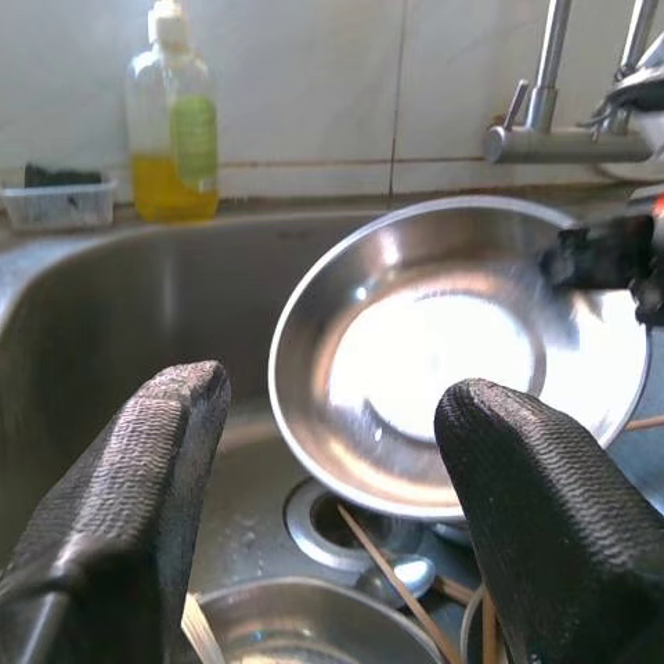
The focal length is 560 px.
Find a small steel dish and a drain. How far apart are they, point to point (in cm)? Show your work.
Small steel dish: pixel (287, 621), depth ≈ 34.3 cm
Drain: pixel (317, 529), depth ≈ 44.0 cm
Offset across the image ≈ 3.2 cm
Depth offset = 44.0 − 34.3 = 9.7 cm
Straight-line distance = √(offset across the image² + depth offset²) = √(3.2² + 9.7²) = 10.2 cm
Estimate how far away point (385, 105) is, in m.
0.55
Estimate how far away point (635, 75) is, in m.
0.21
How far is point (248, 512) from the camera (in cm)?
45.0
